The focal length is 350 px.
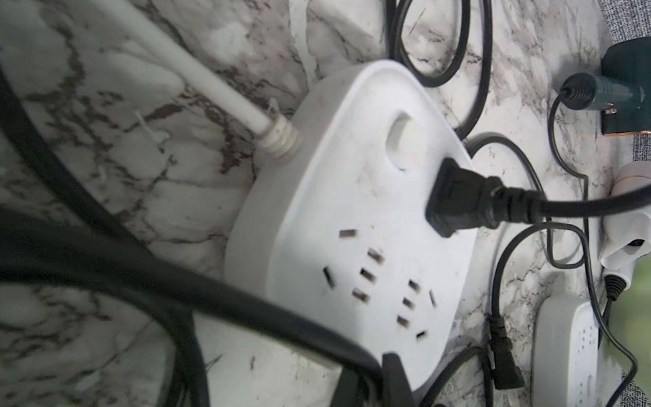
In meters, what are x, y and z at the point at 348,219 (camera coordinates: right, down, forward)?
(0.007, 0.004, 0.100)

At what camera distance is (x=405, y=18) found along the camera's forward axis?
0.518ft

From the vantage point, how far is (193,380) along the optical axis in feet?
0.353

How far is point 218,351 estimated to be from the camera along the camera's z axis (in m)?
0.114

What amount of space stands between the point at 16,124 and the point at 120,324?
4.9cm

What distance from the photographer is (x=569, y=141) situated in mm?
331

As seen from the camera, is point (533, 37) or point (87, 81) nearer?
point (87, 81)

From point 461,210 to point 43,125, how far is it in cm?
11.7

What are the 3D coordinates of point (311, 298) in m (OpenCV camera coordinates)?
(-0.003, 0.023, 0.094)

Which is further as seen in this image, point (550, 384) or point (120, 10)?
point (550, 384)

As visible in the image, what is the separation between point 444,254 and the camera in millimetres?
134

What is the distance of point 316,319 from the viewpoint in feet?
0.315

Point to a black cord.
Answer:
[180,292]

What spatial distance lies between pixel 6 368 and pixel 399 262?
0.099m

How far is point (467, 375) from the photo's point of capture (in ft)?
0.706

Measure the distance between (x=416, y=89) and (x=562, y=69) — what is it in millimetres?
288

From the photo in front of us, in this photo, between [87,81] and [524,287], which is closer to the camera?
[87,81]

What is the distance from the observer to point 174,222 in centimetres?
10.3

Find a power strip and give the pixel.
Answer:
(314, 207)
